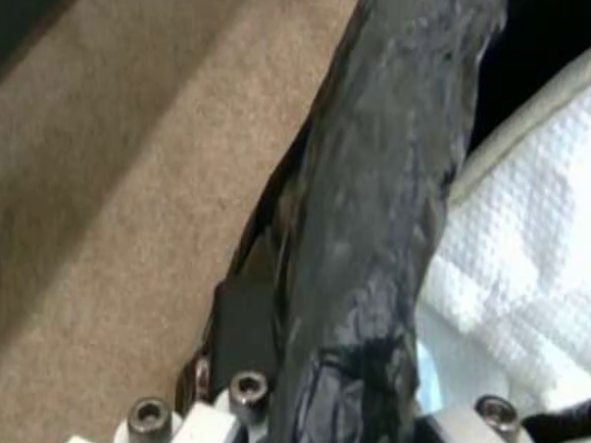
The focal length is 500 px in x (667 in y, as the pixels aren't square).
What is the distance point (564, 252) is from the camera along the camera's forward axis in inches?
7.22

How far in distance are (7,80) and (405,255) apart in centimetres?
58.3

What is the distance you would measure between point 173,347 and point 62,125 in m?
0.229

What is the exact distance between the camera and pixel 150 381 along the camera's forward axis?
1.512ft

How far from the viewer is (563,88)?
18.1cm

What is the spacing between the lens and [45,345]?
0.439m

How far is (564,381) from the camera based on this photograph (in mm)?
186

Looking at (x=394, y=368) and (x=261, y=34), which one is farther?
(x=261, y=34)

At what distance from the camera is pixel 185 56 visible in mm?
638

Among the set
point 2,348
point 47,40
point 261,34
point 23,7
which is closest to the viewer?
point 23,7

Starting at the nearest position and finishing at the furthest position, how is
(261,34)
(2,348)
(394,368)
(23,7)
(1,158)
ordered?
(394,368)
(23,7)
(2,348)
(1,158)
(261,34)

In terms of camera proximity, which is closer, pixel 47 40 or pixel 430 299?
pixel 430 299

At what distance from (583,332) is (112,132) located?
0.495m

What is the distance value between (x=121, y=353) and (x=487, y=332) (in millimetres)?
362

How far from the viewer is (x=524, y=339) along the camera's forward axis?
19.2 cm

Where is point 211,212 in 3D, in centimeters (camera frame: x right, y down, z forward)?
(-9.5, -0.7, 56.0)

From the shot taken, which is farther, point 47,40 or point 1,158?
point 47,40

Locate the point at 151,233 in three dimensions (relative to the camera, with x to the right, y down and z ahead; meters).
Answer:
(-0.155, 0.009, 0.524)

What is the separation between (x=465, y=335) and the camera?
0.664 feet

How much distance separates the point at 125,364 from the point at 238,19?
0.401 meters

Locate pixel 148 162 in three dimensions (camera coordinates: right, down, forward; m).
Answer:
(-0.167, -0.050, 0.557)

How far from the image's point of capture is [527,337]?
0.626 ft

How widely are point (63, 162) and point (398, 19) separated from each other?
50.5 cm
